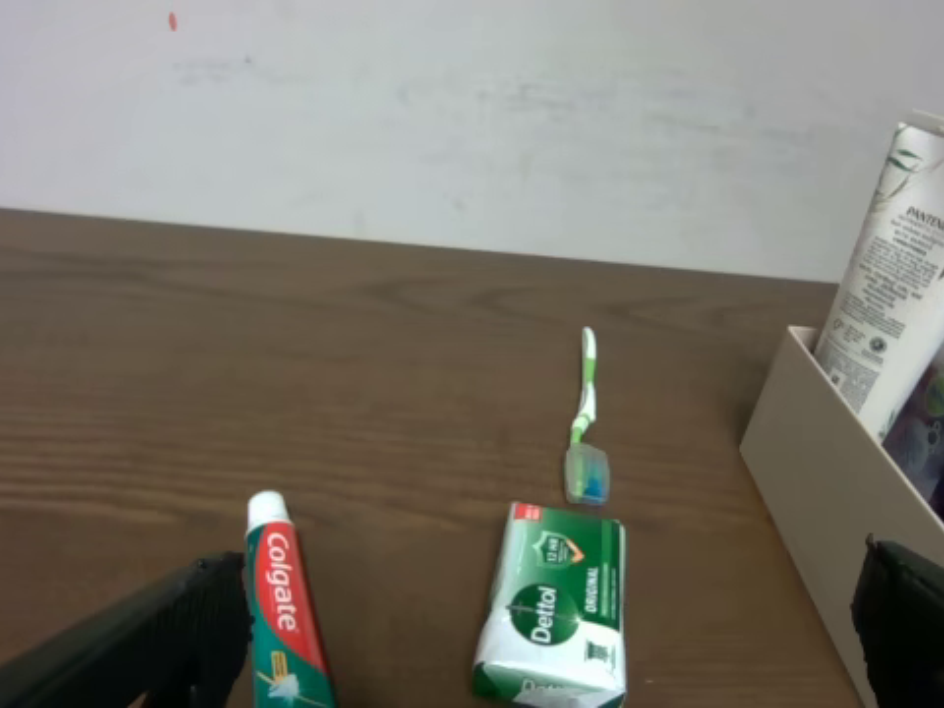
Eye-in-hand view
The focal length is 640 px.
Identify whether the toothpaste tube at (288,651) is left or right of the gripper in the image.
left
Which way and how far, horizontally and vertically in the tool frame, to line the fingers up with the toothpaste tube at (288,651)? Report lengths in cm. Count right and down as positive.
-9.3, 13.1
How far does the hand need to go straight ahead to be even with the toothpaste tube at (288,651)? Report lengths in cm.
9.2
